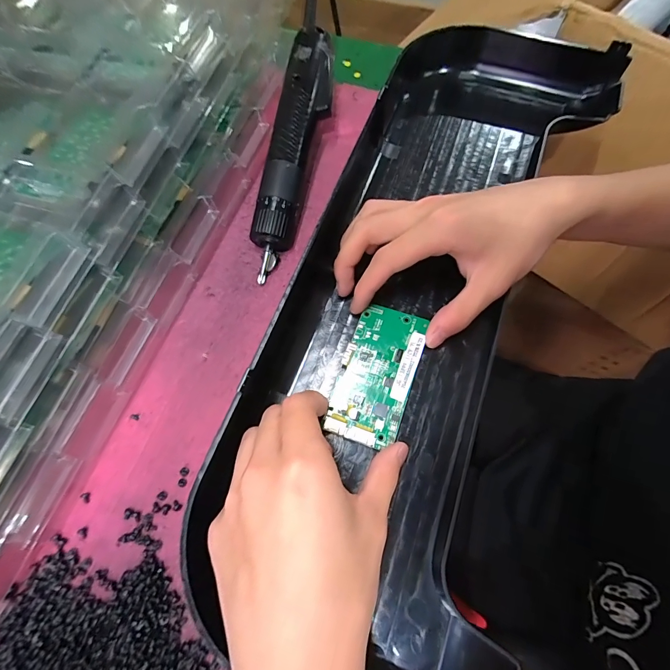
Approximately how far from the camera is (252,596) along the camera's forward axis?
15.6 cm

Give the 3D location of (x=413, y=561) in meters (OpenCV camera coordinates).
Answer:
(0.046, 0.132, 0.220)

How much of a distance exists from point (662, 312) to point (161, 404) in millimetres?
547

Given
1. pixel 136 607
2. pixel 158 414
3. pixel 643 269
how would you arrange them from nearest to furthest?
pixel 136 607 → pixel 158 414 → pixel 643 269

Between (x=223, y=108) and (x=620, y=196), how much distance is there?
0.31 meters

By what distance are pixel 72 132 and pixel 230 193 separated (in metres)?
0.12

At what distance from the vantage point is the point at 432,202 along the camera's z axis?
9.59 inches

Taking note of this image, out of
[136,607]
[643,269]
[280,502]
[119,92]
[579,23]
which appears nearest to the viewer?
[280,502]

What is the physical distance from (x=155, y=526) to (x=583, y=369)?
0.74m

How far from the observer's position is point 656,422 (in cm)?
29.8

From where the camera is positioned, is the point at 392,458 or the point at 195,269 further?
the point at 195,269

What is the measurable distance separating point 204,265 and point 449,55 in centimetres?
29.5

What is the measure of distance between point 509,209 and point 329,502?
200 mm

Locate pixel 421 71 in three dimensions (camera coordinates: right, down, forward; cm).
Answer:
(7.9, -23.9, 34.2)

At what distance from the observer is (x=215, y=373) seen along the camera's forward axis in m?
0.27

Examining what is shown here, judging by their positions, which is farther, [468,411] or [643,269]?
[643,269]

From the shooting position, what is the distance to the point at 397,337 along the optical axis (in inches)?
10.28

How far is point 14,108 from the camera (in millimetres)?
291

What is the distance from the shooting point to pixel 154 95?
0.29 meters

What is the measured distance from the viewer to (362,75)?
1.297 ft

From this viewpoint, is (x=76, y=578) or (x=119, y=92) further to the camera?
(x=119, y=92)

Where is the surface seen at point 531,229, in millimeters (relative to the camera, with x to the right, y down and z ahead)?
(120, -65, 231)

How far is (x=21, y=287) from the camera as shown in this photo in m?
0.22
